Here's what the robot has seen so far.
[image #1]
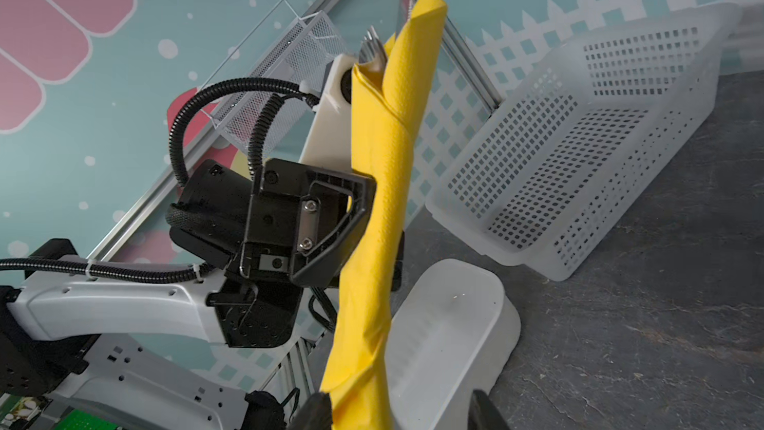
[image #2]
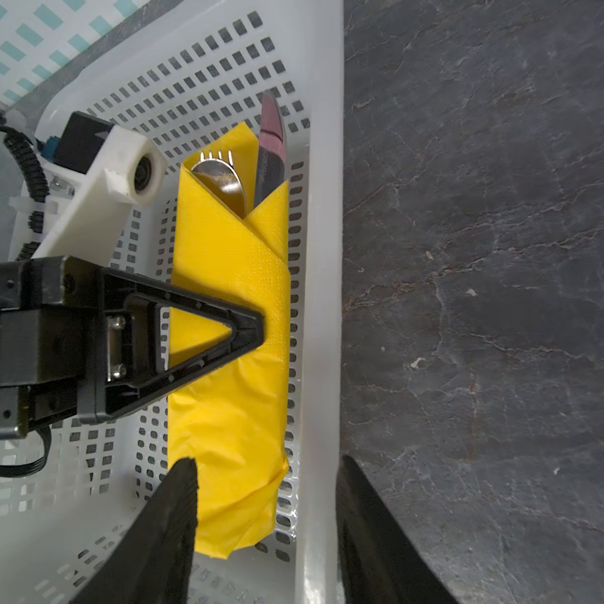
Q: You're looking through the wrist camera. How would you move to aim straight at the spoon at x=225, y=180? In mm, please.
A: 19 mm to the left and 54 mm up in the gripper frame.
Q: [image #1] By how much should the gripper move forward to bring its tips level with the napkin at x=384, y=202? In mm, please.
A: About 68 mm along the axis.
